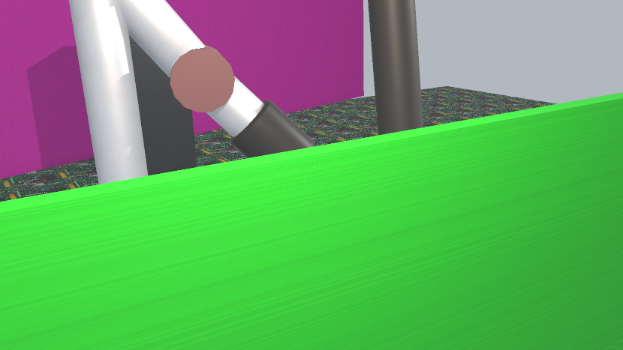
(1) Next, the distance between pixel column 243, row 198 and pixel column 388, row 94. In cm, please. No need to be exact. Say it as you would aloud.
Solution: forty-six centimetres
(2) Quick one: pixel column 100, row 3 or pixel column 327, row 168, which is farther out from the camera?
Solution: pixel column 100, row 3
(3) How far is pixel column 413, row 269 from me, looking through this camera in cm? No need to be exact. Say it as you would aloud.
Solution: fifty centimetres
